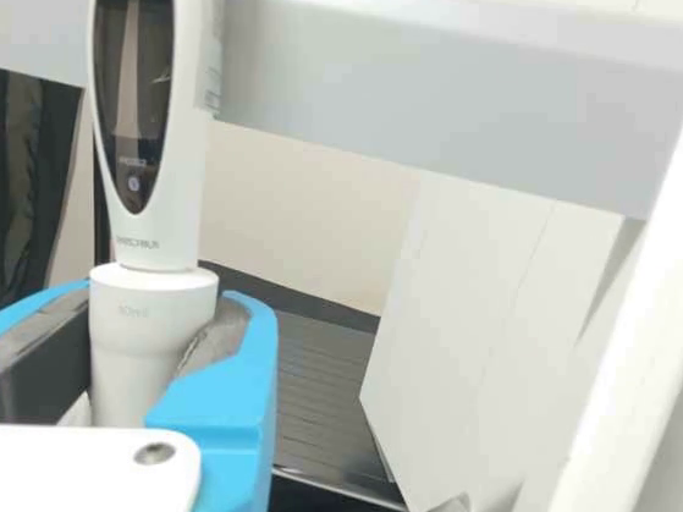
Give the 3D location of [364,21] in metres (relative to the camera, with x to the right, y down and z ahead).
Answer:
(0.006, -0.065, 0.149)

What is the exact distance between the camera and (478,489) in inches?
13.02

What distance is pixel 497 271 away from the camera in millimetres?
329

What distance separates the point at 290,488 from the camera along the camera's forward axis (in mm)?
473

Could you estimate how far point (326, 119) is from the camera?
0.517 ft

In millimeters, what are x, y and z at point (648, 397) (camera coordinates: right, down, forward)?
(80, 37, 143)

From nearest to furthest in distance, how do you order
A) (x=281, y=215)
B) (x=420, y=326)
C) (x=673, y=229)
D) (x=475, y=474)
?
(x=673, y=229) < (x=475, y=474) < (x=420, y=326) < (x=281, y=215)

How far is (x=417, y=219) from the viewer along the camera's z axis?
457 millimetres

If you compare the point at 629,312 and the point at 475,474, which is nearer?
the point at 629,312

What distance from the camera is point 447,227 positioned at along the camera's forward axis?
400 mm

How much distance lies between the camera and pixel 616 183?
146 millimetres

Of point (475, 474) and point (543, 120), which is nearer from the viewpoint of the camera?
point (543, 120)

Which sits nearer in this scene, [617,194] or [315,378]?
[617,194]

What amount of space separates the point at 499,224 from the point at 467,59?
0.658ft

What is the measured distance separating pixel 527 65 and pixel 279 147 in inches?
36.19

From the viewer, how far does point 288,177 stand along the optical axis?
104.2cm

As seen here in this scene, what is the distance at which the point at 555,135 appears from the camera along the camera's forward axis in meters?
0.147

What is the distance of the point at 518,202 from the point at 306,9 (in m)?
0.204

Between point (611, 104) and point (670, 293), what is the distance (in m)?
0.051

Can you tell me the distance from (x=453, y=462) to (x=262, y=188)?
80.0cm

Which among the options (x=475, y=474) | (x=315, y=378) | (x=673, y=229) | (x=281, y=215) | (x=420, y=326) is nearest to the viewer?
(x=673, y=229)

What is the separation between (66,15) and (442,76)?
0.397 feet

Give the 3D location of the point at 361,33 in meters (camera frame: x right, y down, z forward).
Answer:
(0.005, -0.062, 0.150)
